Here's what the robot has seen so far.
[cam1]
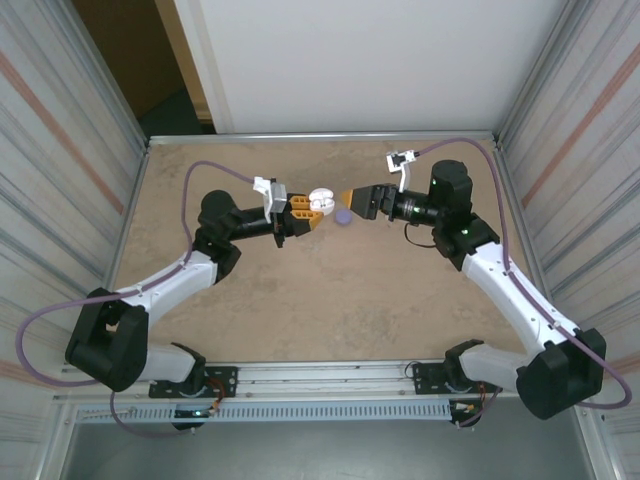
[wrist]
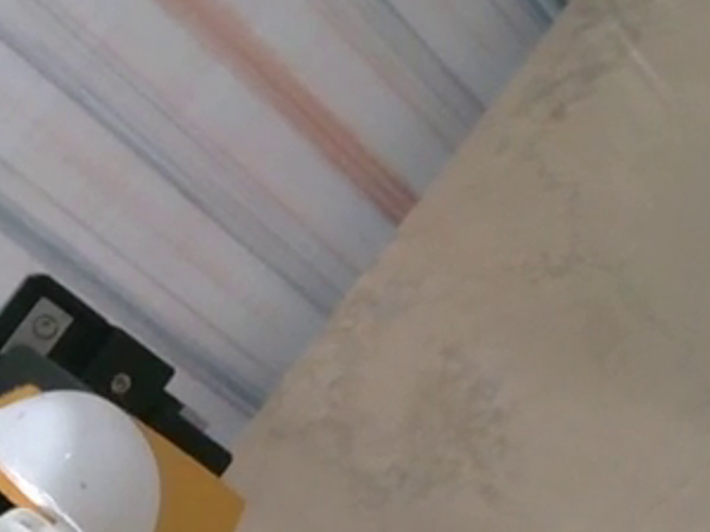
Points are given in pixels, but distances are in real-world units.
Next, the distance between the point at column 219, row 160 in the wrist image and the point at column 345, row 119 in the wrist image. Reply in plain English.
Looks like 12.1cm.
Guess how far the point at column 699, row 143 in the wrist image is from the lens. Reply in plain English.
Roughly 60.9cm.
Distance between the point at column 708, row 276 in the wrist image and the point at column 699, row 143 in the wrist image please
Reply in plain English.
11.3cm or so.
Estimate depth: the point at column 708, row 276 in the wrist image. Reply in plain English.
53.4cm or so.
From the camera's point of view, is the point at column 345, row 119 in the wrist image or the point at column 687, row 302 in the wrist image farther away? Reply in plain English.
The point at column 345, row 119 in the wrist image is the farther one.
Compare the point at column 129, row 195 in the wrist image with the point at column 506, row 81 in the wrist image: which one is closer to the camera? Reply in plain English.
The point at column 129, row 195 in the wrist image is closer.
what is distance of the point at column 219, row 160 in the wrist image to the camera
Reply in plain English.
Looks like 78.6cm.
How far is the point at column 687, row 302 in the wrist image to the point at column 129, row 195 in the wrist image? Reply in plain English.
About 43.7cm apart.
